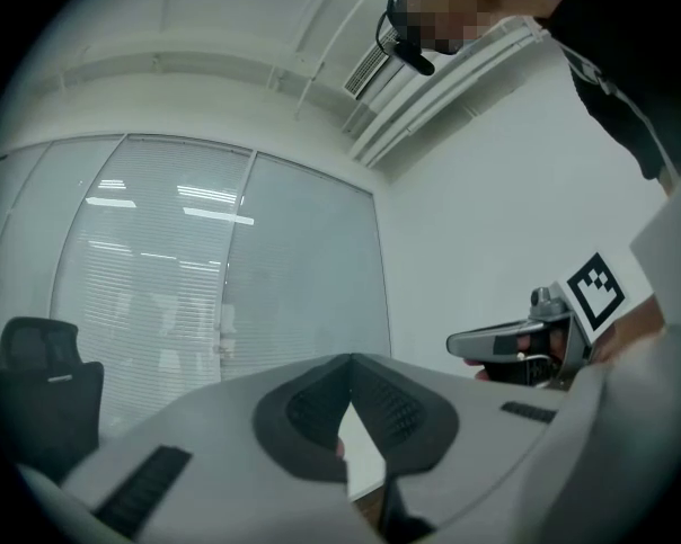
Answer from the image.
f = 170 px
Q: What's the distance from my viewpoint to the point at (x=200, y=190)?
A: 30.0 inches
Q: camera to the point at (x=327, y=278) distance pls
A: 40.5 inches
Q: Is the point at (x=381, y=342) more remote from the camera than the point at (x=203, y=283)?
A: yep
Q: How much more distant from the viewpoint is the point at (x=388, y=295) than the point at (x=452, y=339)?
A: 42.7 inches
